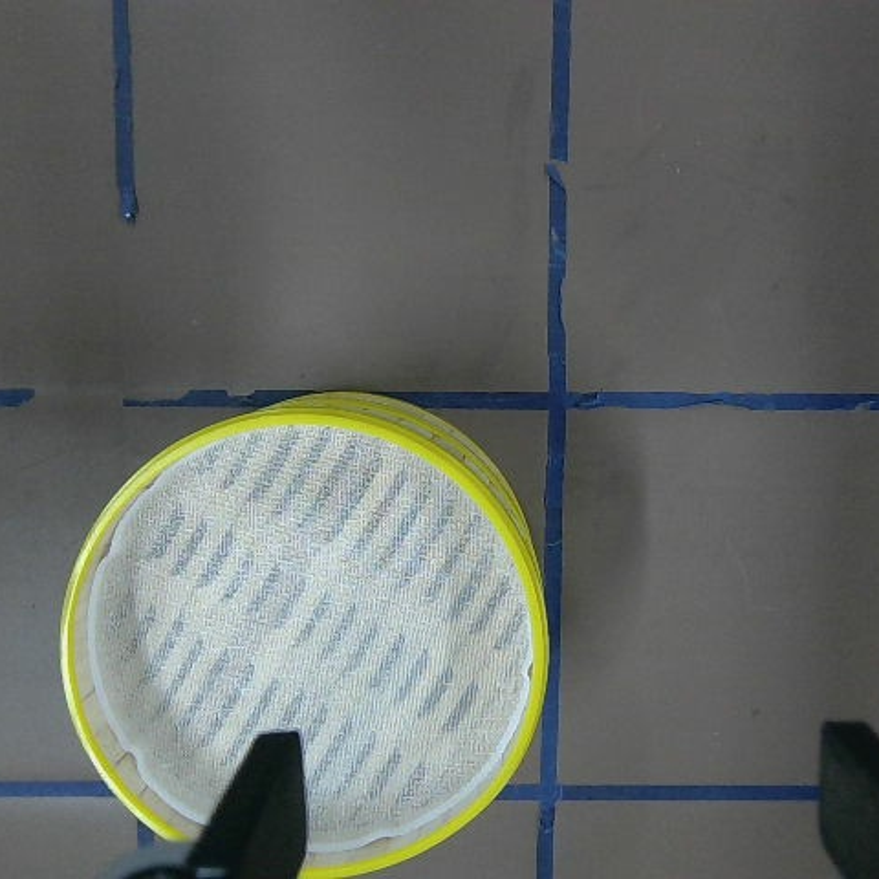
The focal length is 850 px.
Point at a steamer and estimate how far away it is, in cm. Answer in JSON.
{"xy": [306, 643], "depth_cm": 42.1}
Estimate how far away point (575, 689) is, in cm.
51.1
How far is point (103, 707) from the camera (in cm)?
40.4
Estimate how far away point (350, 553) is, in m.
0.41
